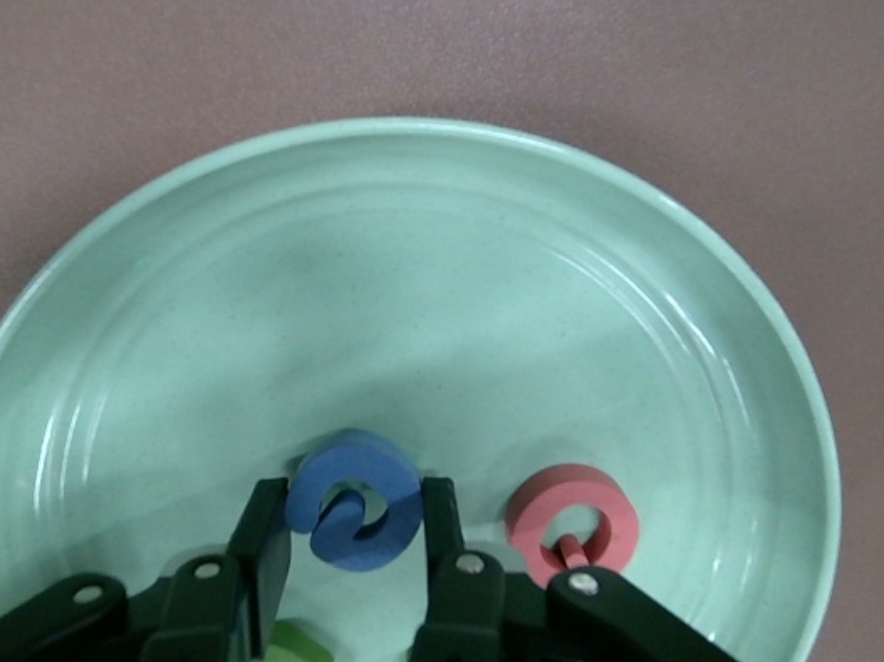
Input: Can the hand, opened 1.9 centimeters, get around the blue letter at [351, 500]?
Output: no
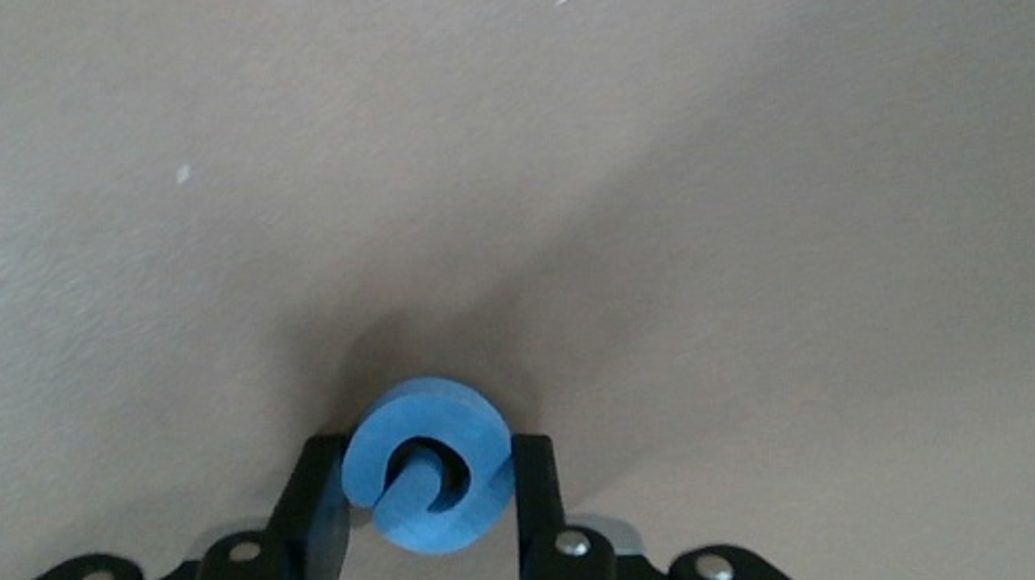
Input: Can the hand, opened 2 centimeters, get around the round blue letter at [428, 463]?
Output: no
